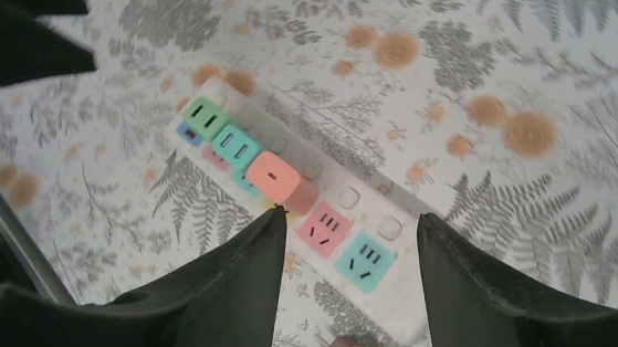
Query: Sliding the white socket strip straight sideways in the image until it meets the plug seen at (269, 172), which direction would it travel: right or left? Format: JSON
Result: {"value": "left"}
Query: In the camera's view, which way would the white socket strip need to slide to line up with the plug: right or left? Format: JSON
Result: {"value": "left"}
